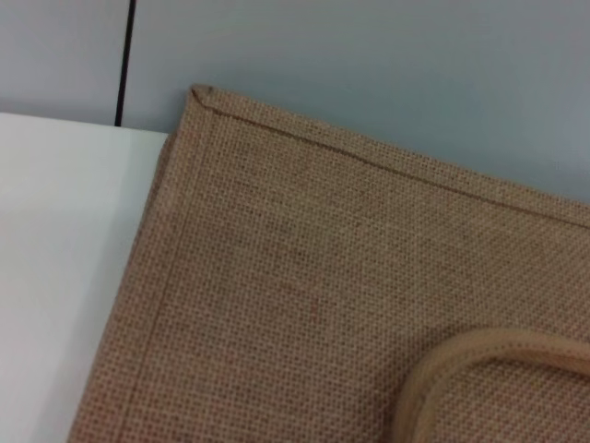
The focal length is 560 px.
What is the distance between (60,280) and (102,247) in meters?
0.022

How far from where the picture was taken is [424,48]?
28.8cm

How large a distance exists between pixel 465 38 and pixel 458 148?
70 mm

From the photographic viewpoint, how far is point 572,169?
13.46 inches

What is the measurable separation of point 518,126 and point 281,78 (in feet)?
0.455

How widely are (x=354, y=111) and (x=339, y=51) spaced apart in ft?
0.126

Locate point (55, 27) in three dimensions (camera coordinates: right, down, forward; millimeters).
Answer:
(-111, -94, 271)

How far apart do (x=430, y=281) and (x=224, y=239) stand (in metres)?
0.102

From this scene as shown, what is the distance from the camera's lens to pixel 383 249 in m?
0.276

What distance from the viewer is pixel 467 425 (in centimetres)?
24.9

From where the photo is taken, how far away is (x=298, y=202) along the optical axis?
275mm

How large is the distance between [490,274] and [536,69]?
0.361 ft

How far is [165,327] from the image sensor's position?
23.3cm

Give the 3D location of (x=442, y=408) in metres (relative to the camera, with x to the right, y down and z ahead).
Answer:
(0.068, 0.081, 0.248)

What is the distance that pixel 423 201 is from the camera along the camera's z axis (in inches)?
11.61

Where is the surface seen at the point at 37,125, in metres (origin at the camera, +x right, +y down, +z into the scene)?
(-0.122, -0.048, 0.275)

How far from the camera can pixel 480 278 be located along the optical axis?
0.931 ft

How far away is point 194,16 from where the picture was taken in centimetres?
27.0
